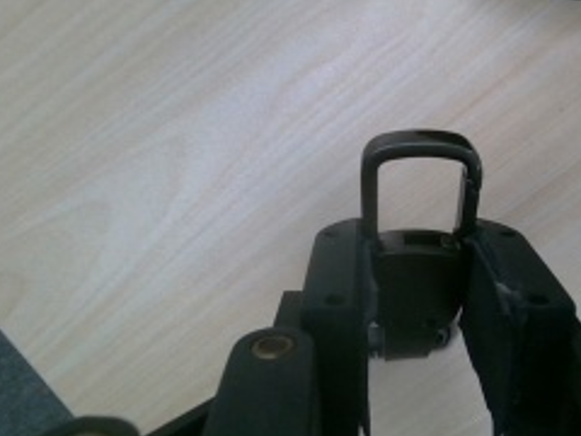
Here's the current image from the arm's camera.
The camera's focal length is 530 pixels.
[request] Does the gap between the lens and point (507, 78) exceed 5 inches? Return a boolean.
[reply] true
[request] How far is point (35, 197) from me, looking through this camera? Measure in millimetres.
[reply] About 236 millimetres from the camera.
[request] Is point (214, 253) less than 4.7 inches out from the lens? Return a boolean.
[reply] false
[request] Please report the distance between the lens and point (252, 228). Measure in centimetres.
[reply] Around 22.5 centimetres.
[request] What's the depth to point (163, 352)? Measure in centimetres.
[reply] The camera is 23.6 centimetres from point (163, 352).
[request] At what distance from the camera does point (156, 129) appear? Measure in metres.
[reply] Looks like 0.227 metres.
